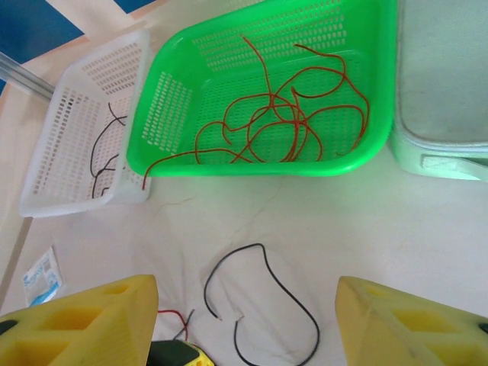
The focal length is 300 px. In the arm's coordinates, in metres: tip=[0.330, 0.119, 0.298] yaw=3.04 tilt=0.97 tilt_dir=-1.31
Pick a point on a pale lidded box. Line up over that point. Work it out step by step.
Pale lidded box: pixel (442, 84)
Going straight down, the gripper lands at: (362, 308)
Error right in the picture: about 0.110 m
Error up in the picture: about 0.192 m
Picture right, in the arm's axes = (cos(yaw), sin(yaw)) = (cos(3.04), sin(3.04)) = (-0.995, 0.101)
Picture up, in the arm's axes = (-sin(yaw), cos(yaw)) = (-0.101, -0.995)
Move = error right * picture right + error up * picture up = 0.110 * (-0.995, 0.101) + 0.192 * (-0.101, -0.995) = (-0.129, -0.180) m
Goal = tip + move = (0.330, 0.119) + (-0.129, -0.180) = (0.201, -0.061) m
Length of the move = sqrt((-0.129)^2 + (-0.180)^2) = 0.221 m
Lined up already (within 0.02 m)? 0.221 >= 0.02, so no
